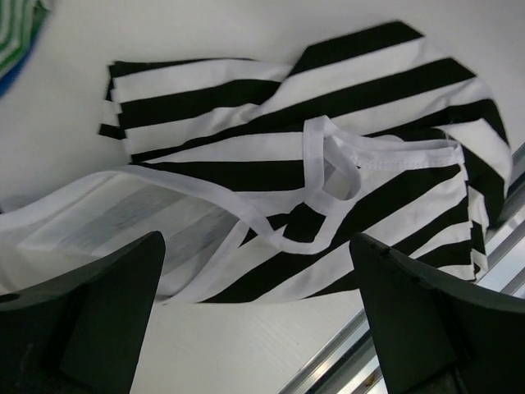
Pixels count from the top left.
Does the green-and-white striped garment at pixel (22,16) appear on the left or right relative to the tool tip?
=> left
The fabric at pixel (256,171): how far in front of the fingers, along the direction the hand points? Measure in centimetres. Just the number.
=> 7.0
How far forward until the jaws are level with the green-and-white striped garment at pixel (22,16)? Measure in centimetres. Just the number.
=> 16.3
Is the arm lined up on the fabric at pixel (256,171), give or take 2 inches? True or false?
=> True.
